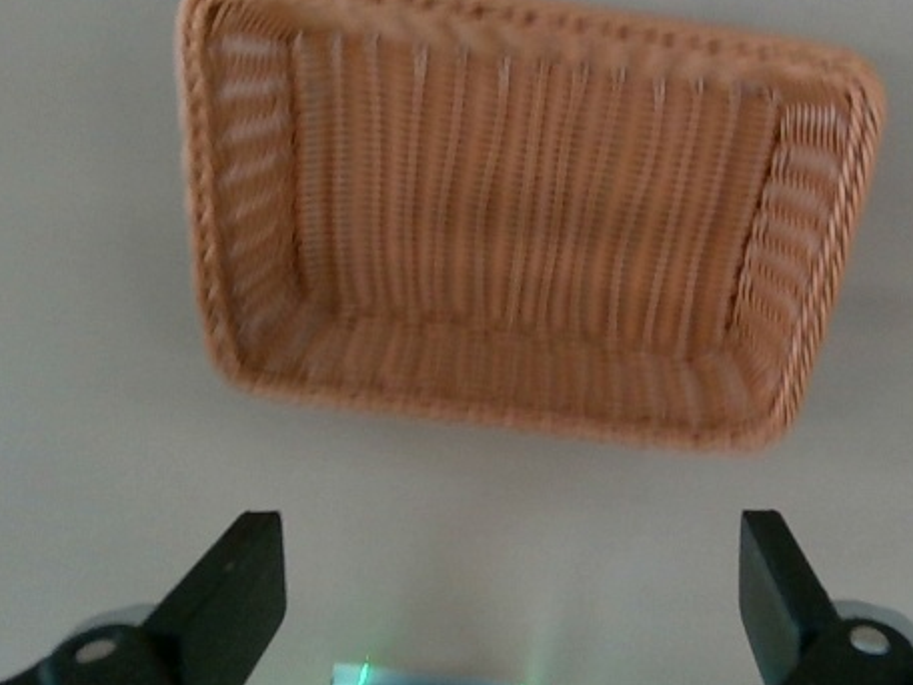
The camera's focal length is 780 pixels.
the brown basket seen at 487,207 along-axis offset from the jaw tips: 0.301 metres
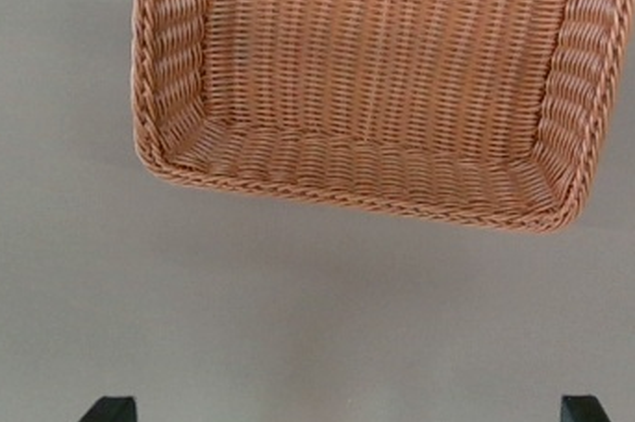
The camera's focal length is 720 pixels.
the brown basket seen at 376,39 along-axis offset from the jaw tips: 0.406 metres
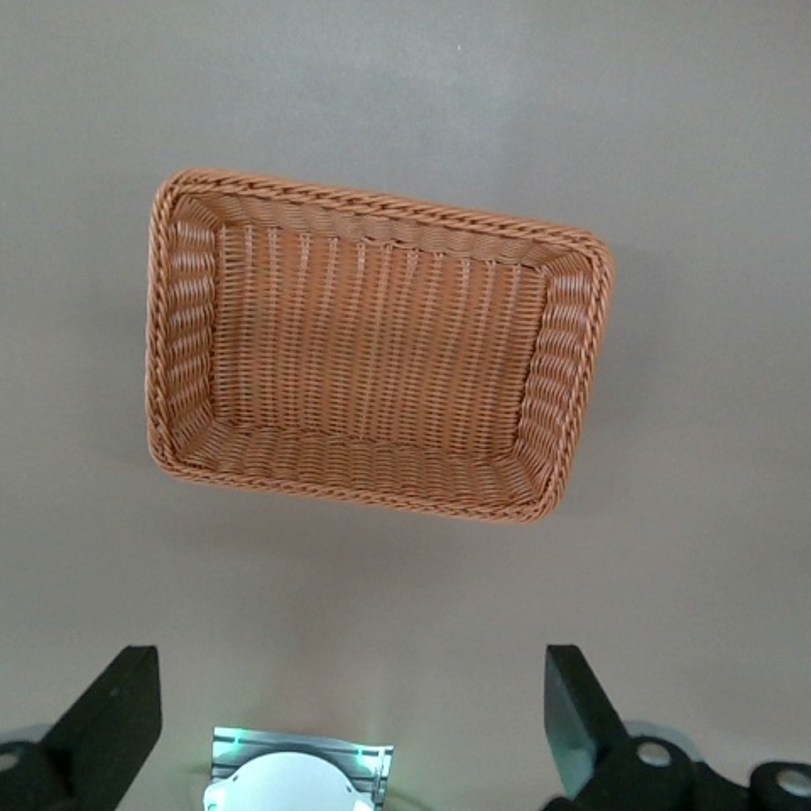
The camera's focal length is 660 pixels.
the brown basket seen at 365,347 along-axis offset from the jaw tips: 0.403 metres
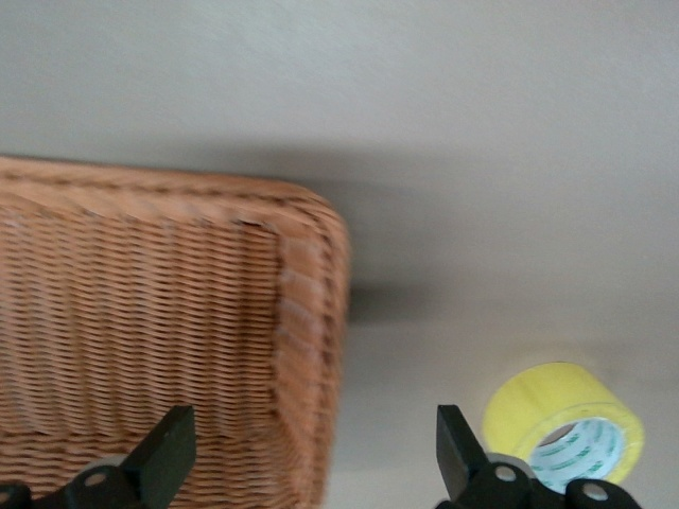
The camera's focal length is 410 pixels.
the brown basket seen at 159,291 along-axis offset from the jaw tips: 0.107 metres
